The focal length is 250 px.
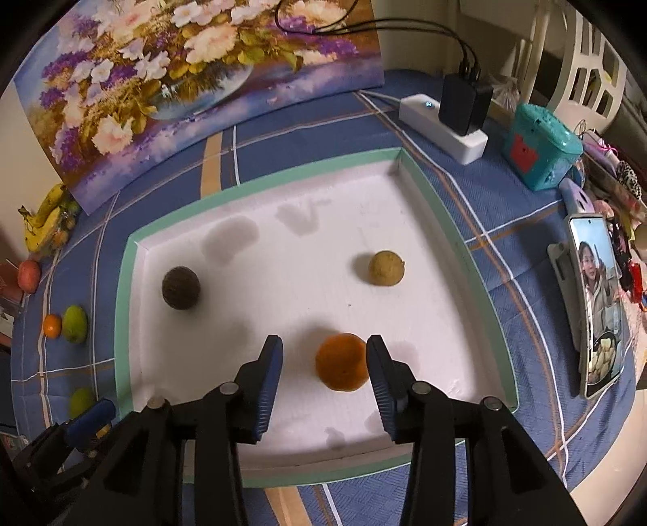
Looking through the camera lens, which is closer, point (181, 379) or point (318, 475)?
point (318, 475)

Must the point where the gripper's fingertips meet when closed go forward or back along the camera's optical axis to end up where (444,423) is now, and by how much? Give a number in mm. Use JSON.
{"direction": "back", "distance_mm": 73}

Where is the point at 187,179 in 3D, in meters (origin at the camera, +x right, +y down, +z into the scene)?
(-0.171, -0.125, 0.264)

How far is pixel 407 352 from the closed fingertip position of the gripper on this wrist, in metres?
0.07

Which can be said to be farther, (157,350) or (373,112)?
(373,112)

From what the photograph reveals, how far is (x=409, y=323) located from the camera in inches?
6.51

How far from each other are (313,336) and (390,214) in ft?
0.39

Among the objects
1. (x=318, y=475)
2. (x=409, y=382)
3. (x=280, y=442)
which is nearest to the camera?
(x=409, y=382)

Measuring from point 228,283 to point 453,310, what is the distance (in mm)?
178

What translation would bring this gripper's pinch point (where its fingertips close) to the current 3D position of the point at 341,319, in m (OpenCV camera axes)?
(0.012, -0.008, 0.044)

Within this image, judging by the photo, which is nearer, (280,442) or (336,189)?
(280,442)

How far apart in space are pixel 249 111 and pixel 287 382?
35.6 centimetres

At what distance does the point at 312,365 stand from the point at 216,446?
0.381 ft

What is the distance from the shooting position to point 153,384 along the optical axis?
0.17 m

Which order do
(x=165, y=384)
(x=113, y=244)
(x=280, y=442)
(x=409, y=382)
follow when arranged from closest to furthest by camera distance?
1. (x=409, y=382)
2. (x=280, y=442)
3. (x=165, y=384)
4. (x=113, y=244)

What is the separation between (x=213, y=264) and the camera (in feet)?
0.68

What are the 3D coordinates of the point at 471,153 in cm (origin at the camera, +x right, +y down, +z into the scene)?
(16.4, -13.8, 21.3)

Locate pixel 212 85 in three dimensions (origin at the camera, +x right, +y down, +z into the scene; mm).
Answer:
(-155, -271, 246)

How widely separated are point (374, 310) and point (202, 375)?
14.1 cm

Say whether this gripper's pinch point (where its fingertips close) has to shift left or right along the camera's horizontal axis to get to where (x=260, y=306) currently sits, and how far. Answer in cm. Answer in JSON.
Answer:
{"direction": "left", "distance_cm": 4.8}

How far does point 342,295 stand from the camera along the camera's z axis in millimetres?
180

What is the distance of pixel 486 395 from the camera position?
0.442 feet

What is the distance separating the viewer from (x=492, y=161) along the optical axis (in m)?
0.22

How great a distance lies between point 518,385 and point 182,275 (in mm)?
275

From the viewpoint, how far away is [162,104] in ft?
0.78

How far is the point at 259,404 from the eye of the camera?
7.1 centimetres

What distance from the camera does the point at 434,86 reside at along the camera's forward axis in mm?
311
